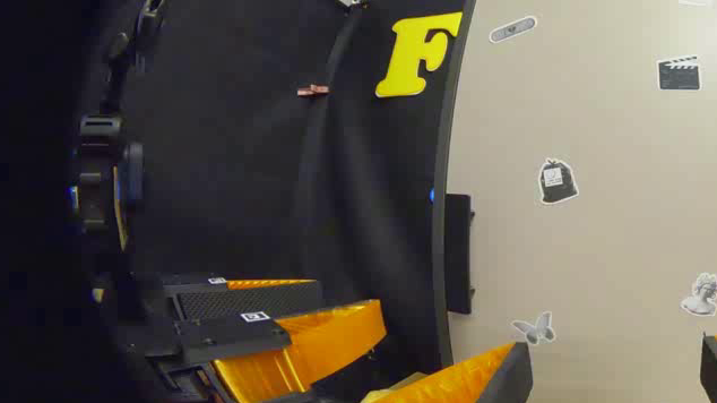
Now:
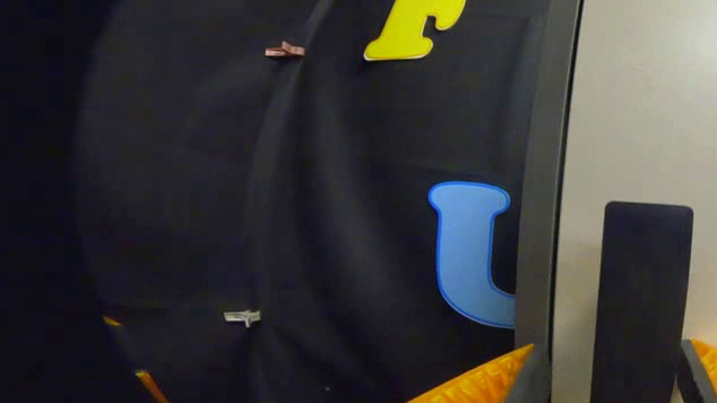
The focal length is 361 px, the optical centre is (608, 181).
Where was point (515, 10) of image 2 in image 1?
hidden
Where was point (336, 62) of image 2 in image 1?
[355, 97]
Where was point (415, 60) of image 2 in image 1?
[414, 95]
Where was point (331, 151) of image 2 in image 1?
[360, 166]
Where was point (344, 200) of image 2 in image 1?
[371, 201]
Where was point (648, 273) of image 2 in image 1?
[456, 218]
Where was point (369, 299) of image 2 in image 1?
[391, 270]
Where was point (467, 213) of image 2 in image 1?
hidden
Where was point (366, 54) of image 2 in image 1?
[377, 92]
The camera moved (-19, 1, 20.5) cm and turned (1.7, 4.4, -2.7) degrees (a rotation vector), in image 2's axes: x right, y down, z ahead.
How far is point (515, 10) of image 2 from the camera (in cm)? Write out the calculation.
Same point in image 1: hidden, so can't triangulate
Depth ≈ 62.9 cm
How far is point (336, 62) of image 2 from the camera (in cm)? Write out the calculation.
Same point in image 1: (355, 97)
Lens distortion: too large to triangulate
Depth ≈ 57.4 cm
